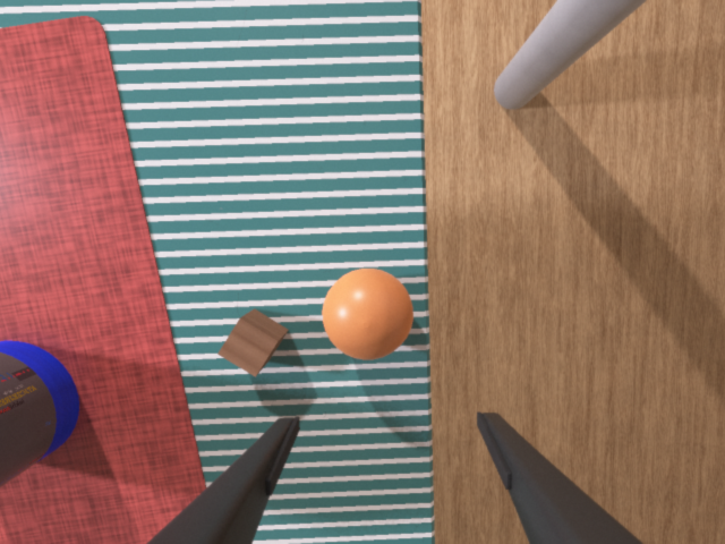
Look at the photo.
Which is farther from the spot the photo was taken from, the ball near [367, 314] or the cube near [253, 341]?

the cube

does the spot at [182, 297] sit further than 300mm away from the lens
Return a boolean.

false

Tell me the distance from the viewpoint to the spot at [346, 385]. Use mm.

about 214mm

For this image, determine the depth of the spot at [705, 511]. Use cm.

about 99.0cm

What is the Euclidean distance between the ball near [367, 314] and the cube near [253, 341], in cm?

about 6.2cm

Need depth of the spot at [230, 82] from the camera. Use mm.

about 199mm

